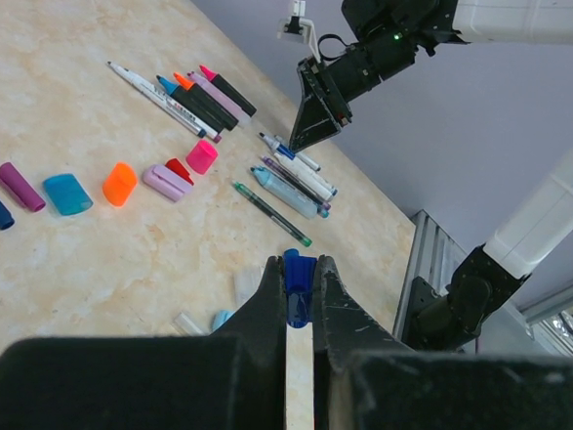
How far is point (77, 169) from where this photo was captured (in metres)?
0.375

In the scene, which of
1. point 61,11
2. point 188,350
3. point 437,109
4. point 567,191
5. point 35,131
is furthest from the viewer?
point 437,109

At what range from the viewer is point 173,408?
3.2cm

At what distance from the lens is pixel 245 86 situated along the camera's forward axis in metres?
0.662

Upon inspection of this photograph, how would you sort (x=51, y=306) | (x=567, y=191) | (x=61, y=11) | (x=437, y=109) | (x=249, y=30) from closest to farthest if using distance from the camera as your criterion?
1. (x=51, y=306)
2. (x=567, y=191)
3. (x=61, y=11)
4. (x=437, y=109)
5. (x=249, y=30)

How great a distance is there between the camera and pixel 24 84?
0.394 meters

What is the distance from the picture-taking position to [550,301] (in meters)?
0.789

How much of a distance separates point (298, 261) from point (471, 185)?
2.306 ft

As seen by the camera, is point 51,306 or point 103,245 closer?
point 51,306

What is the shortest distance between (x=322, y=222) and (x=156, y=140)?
9.29 inches

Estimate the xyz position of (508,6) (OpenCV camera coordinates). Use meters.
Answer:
(0.237, -0.223, 0.436)

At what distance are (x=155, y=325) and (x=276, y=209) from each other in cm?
22.8

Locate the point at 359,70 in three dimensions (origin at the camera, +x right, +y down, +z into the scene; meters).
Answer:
(0.095, -0.186, 0.538)

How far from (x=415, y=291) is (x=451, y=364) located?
596mm

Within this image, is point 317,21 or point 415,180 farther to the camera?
point 415,180

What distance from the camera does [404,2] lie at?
488 millimetres

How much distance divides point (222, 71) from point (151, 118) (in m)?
0.206

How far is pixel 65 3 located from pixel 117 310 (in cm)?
39.1

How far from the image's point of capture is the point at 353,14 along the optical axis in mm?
548

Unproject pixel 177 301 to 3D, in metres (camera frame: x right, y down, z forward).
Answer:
(-0.092, 0.072, 0.359)

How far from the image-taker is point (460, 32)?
18.50 inches

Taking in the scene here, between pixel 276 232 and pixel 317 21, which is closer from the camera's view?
pixel 276 232

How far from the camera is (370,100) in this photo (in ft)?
2.464
